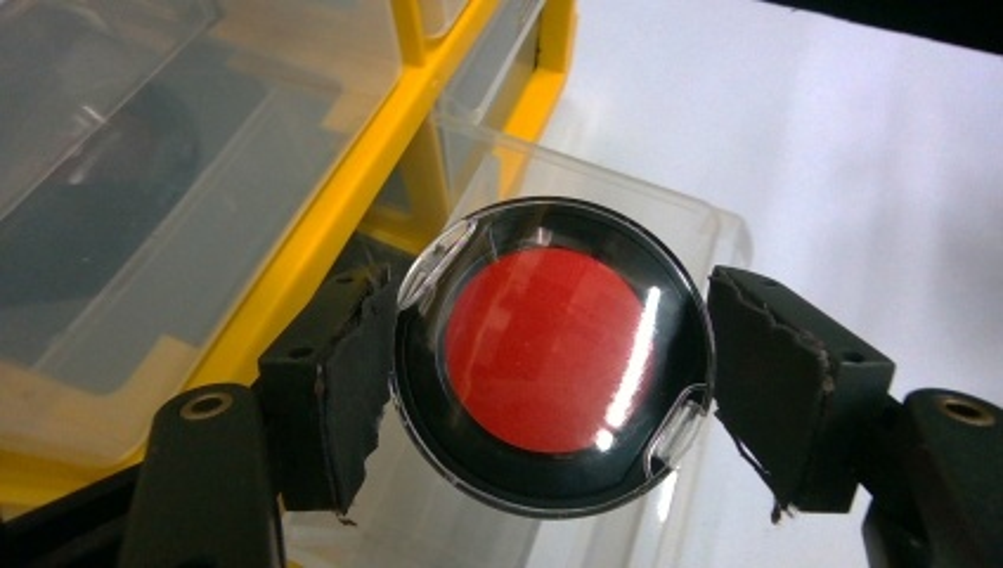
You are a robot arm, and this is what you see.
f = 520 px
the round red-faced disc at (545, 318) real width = 0.033 m
